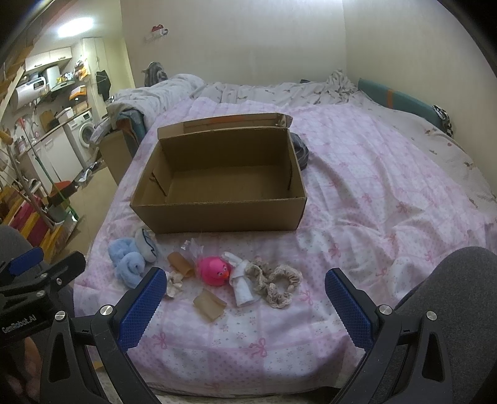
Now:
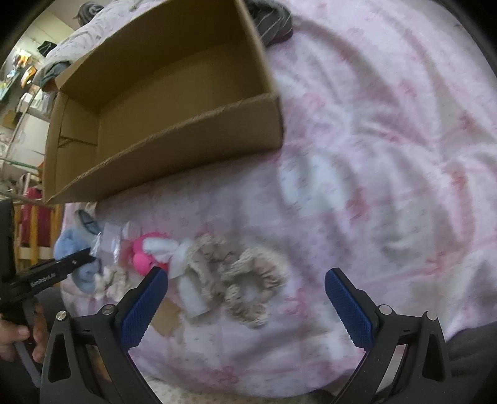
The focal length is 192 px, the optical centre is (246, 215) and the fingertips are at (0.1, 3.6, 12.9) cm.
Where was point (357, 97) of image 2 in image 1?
[337, 207]
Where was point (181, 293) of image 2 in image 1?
[238, 287]
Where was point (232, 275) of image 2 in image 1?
[274, 275]
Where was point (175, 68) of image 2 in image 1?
[238, 170]
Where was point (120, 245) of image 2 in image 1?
[197, 257]
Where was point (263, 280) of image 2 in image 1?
[289, 280]
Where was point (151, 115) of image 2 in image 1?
[220, 194]
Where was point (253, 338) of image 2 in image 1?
[282, 315]
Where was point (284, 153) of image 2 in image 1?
[297, 231]
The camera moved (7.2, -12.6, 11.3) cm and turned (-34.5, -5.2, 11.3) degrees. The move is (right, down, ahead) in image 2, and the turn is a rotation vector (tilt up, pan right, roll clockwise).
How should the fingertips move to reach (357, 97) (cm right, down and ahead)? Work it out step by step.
Match in image 1: (337, 207)
Lens distortion: too large to triangulate
Estimated depth ≈ 15.2 cm
Right of the camera ≈ 11.9 cm
Down from the camera ≈ -12.7 cm
Offset = (right, down, depth) - fingertips = (11.9, -12.7, 15.2) - (0.1, 3.6, 12.9) = (11.8, -16.3, 2.3) cm
If I closed now, would that point be between the fingertips? no
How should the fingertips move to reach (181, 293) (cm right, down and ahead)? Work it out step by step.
Match in image 1: (238, 287)
Lens distortion: large, but it has little effect on this depth
Without the rotation = (238, 287) rotated by (34.5, 5.2, -11.3) degrees = (258, 166)
Shift in y = 166 - 293 = -127 px
Pixels from centre = 166 - 215 = -49 px
Depth = (focal length × move down - pixels from centre × move ahead) / shift = (192 × (-12.6) - (-49) × 11.3) / (-127) = (-2419.2 - (-553.7)) / (-127) = -1865.5 / (-127) = 14.7 cm
Right of the camera ≈ -5.6 cm
Down from the camera ≈ 6.7 cm
Offset = (right, down, depth) - fingertips = (-5.6, 6.7, 14.7) - (0.1, 3.6, 12.9) = (-5.7, 3.1, 1.8) cm
If I closed now, would that point be between the fingertips? no
